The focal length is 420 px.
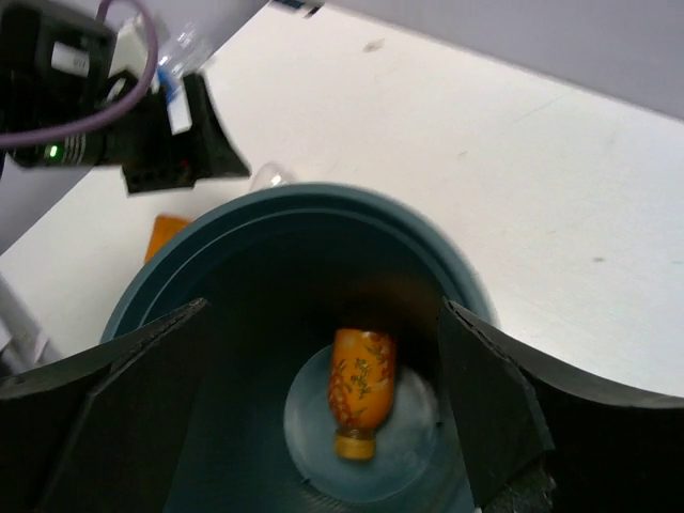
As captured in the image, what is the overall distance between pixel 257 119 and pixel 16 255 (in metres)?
0.433

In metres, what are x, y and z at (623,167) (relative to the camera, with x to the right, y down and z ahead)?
(0.332, -0.113, 0.488)

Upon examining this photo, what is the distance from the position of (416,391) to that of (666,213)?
338mm

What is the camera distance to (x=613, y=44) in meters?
0.484

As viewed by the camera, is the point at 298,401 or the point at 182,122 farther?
the point at 182,122

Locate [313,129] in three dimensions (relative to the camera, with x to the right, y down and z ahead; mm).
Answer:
(-43, -197, 621)

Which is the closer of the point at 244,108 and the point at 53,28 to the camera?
the point at 53,28

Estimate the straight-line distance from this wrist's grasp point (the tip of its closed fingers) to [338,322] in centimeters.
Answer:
26.9

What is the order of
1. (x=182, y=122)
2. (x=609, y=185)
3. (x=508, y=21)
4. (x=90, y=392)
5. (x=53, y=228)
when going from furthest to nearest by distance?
1. (x=53, y=228)
2. (x=182, y=122)
3. (x=508, y=21)
4. (x=609, y=185)
5. (x=90, y=392)

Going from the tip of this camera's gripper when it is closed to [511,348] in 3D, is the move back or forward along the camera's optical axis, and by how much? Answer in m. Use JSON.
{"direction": "back", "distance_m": 0.052}

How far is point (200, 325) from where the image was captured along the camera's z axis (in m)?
0.137

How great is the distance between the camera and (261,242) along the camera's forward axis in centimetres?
30.1

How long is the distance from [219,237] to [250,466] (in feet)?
0.653

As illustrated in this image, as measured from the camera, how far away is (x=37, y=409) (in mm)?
64

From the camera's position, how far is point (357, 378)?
0.383 metres

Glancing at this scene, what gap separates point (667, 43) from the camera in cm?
44.9

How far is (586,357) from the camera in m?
0.411

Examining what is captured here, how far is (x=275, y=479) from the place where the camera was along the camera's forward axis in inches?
14.56

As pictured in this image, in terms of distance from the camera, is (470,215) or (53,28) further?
(470,215)

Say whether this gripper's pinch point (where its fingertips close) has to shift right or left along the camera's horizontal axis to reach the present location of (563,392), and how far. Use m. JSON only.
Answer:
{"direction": "right", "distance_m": 0.044}

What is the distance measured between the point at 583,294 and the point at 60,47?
0.504m

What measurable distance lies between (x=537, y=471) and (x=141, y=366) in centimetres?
8.6

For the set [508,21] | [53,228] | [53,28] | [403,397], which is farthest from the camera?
[53,228]

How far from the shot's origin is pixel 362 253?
0.297 m

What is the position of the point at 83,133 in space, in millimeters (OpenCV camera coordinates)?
(-193, -97, 309)

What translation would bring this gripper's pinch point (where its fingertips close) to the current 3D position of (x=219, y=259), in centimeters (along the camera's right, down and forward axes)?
(-8.0, -1.9, 14.6)

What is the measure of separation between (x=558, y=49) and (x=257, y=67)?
1.522 feet
